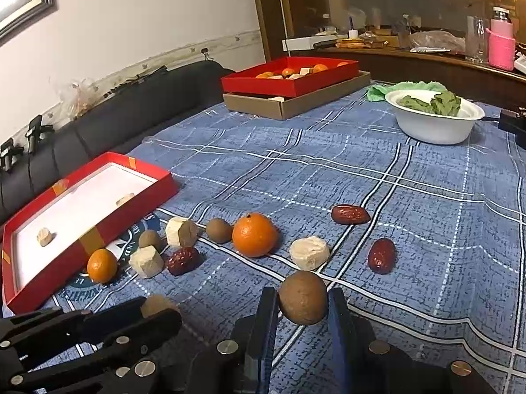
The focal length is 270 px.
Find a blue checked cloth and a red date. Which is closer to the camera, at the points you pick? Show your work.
Blue checked cloth: pixel (524, 275), depth ≈ 15.8 cm
Red date: pixel (381, 257), depth ≈ 18.1 cm
Comparison: 15.8 < 18.1
Closer to the camera: blue checked cloth
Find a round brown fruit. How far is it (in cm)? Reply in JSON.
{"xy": [219, 231], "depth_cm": 22.5}
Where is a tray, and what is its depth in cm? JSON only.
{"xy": [79, 209], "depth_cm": 31.4}
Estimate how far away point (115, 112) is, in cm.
98.9
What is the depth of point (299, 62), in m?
0.640
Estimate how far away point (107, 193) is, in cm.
33.8
